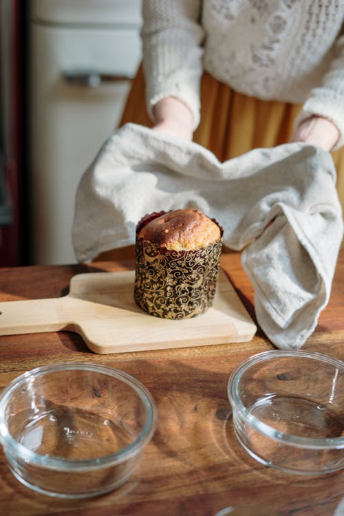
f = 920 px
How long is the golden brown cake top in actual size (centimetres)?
Approximately 8.7 cm.
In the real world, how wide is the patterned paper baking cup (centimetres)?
I'd say 8.9 cm.
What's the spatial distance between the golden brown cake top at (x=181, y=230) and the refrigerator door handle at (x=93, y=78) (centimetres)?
93.1 cm
